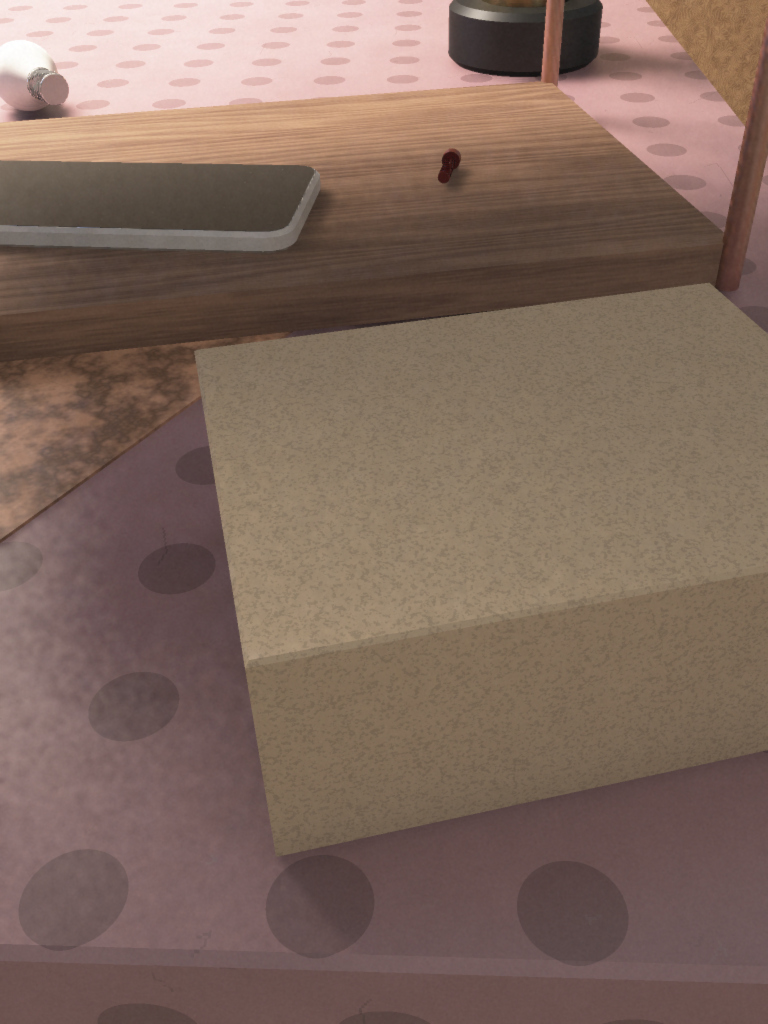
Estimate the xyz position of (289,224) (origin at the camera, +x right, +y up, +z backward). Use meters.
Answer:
(-0.034, 0.104, -0.353)

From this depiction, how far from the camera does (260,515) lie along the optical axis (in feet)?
0.583

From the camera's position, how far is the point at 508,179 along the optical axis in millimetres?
406

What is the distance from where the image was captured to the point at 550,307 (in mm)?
239

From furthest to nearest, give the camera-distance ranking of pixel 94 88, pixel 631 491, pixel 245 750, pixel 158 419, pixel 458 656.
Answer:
1. pixel 94 88
2. pixel 158 419
3. pixel 245 750
4. pixel 631 491
5. pixel 458 656

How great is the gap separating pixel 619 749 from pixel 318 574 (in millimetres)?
69

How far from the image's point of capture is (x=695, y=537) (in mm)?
170

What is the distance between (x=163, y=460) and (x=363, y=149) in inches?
8.75

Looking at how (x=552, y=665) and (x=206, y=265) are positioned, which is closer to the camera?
(x=552, y=665)

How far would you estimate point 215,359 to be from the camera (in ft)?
0.732

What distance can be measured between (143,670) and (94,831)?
41 mm

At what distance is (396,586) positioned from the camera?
162 millimetres

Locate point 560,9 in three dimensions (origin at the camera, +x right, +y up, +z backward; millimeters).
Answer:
(89, 255, -495)

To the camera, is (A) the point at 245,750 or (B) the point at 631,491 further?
(A) the point at 245,750

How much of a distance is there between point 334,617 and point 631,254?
0.783ft

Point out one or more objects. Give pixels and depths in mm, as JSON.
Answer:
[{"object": "bolt", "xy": [449, 164], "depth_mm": 404}]

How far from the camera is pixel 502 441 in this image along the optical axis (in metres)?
0.194

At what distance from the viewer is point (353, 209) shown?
15.13 inches
